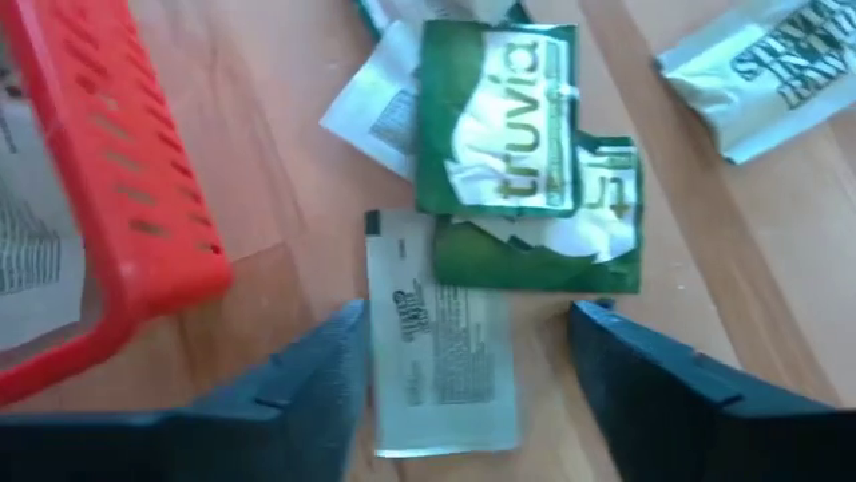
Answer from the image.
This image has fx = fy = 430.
The sideways correction needed to align the end effector with the green packet marked truvia at [498, 119] is 4 mm to the right.
The white packet at [763, 67] is located 87 mm from the end effector's fingertips.
To face the pale packet at [442, 351] head-on, the hand should translate 9 mm to the left and 4 mm down.
